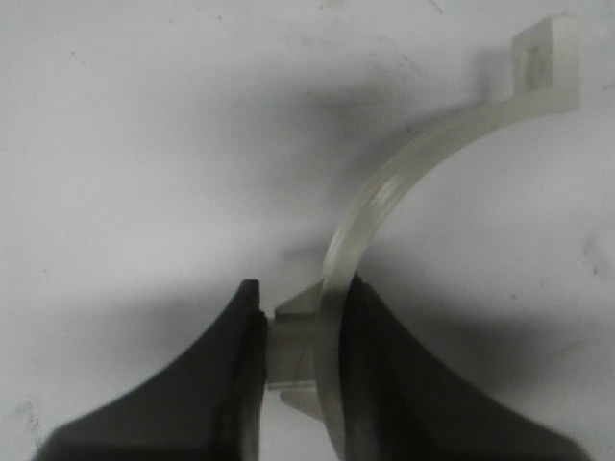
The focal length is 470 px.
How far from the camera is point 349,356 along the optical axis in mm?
116

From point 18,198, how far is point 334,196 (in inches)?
3.88

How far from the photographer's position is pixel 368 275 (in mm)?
153

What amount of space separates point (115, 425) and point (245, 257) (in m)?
0.092

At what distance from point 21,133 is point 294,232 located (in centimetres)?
8.9

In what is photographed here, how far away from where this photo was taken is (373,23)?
14.6cm

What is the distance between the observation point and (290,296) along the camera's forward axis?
15.3 centimetres

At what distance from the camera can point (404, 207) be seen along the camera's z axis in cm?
15.1

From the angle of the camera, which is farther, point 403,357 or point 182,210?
point 182,210

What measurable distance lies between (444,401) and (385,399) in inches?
0.53

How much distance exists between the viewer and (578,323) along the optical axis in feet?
0.515

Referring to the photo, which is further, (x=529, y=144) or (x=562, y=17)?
(x=529, y=144)

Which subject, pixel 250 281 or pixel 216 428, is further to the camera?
pixel 250 281

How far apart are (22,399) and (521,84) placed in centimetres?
18.0

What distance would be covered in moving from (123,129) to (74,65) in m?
0.023

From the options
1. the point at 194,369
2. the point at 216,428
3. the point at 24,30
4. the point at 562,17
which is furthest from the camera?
the point at 24,30

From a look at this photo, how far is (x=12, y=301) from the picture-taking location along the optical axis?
150mm

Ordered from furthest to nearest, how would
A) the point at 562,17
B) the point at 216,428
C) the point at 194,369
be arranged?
the point at 562,17
the point at 194,369
the point at 216,428

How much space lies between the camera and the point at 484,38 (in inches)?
5.80

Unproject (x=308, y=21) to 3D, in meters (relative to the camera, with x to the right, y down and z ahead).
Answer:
(0.000, -0.058, 0.145)

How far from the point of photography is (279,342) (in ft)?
0.410

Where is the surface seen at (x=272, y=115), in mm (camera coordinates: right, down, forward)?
(-11, -29, 148)

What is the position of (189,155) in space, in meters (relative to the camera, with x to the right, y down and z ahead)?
(-0.037, -0.017, 0.148)
